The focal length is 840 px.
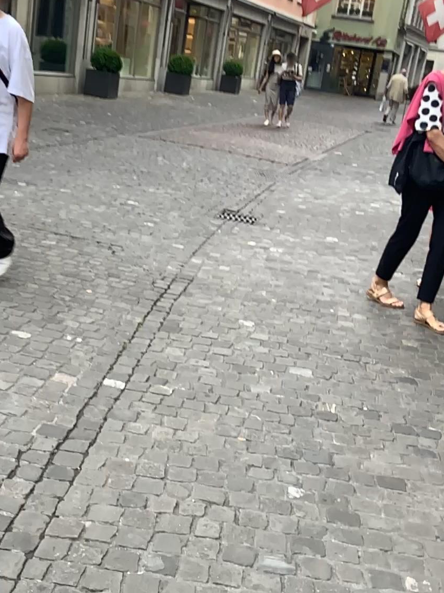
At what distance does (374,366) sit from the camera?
4.15 metres

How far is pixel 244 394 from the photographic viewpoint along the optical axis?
359cm

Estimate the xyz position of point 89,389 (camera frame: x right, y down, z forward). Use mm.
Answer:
(-539, 382, 3399)

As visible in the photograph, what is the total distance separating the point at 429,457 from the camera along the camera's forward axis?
3.19m

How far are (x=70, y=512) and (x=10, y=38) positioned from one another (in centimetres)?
261

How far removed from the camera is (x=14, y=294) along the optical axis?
4416 mm

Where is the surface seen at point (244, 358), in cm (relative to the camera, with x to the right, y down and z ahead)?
(10, 30, 402)

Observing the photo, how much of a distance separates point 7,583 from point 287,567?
0.76 metres

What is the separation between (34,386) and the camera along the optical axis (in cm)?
333

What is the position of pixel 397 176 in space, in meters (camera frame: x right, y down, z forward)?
(1.04, -0.71, 5.03)

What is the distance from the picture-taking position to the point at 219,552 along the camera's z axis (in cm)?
237

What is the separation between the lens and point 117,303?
4595 mm

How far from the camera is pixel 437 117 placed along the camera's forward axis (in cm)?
487

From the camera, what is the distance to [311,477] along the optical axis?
9.51 feet

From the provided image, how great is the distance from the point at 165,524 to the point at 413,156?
3176 millimetres
